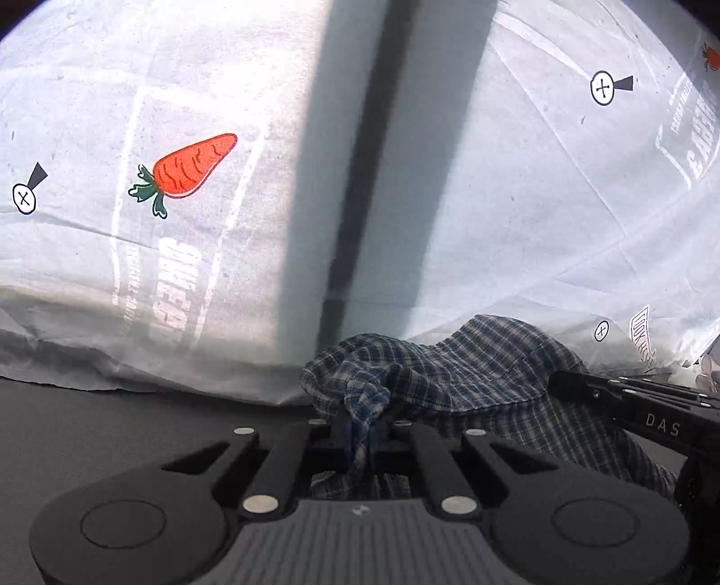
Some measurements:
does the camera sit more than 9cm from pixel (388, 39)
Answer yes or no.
Yes

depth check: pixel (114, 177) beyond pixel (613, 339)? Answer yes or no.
No

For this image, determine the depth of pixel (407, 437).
About 10.0cm

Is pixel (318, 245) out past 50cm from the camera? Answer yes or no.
No

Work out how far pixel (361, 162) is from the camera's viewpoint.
About 16.1cm

